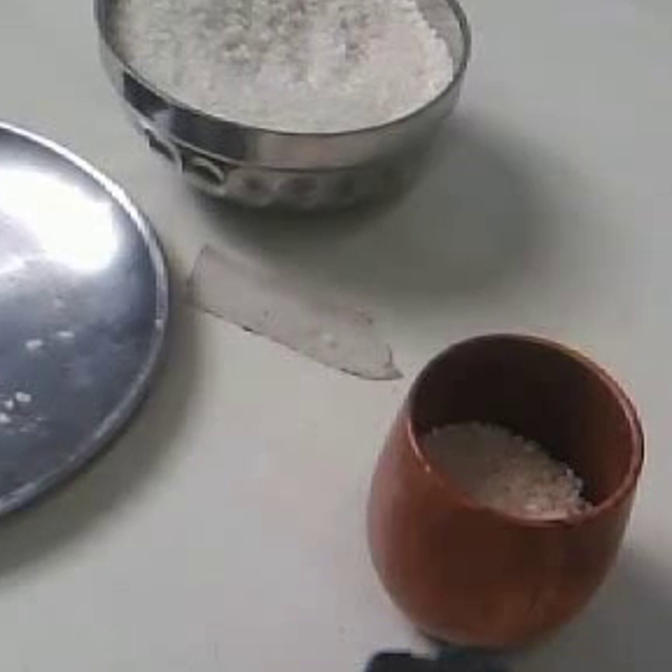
So which is further, the bowl at <264, 169> or the small rounded reddish-brown wooden cup?
=> The bowl.
Before I do anything, I need to know how wide the small rounded reddish-brown wooden cup is. In meters, please.
=> 0.069m.
Length of the straight line joining the small rounded reddish-brown wooden cup at <481, 577> and the bowl at <264, 169>? In meters, please.
=> 0.178m.
